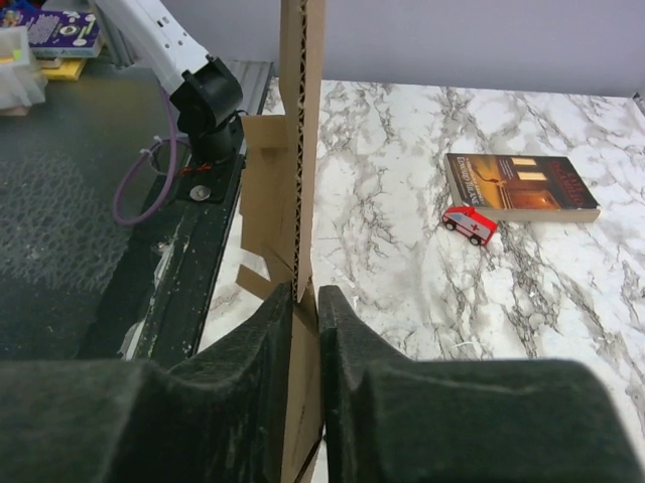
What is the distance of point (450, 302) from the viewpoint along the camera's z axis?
48.7 cm

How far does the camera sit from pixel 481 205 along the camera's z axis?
0.553 m

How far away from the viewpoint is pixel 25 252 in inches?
20.47

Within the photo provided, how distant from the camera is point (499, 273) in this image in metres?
0.513

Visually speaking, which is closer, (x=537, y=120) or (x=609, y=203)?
(x=609, y=203)

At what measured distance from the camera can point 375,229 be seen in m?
0.553

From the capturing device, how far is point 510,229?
0.557 meters

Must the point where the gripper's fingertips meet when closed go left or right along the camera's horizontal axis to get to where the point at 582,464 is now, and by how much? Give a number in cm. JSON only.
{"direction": "right", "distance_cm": 2.6}

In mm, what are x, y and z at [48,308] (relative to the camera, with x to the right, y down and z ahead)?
(-331, 78, 471)

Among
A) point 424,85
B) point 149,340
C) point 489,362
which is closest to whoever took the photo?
point 489,362

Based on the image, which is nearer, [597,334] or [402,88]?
[597,334]

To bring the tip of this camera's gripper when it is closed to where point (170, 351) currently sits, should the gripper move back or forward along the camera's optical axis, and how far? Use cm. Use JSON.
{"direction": "forward", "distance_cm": 29.5}

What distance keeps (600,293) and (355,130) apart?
0.434 m

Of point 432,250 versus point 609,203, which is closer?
point 432,250

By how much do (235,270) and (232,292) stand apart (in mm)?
32

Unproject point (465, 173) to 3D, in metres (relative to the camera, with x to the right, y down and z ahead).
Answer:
(0.212, -0.106, 0.597)

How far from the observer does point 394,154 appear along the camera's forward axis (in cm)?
64.8

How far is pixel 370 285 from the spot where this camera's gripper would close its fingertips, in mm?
358

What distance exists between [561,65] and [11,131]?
1.011 meters

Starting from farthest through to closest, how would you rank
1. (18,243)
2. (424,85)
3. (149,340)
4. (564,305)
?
(424,85) → (18,243) → (564,305) → (149,340)

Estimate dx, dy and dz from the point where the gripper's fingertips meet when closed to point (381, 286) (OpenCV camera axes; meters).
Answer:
(0.078, 0.036, 0.350)

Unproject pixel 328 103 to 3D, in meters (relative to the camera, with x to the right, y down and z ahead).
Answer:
(0.007, -0.259, 0.730)

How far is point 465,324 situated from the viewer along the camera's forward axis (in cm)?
46.9

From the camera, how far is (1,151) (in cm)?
63.6

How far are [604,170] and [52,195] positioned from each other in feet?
2.815

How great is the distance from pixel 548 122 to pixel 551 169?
15.3 centimetres

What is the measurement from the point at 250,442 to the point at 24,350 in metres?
0.509
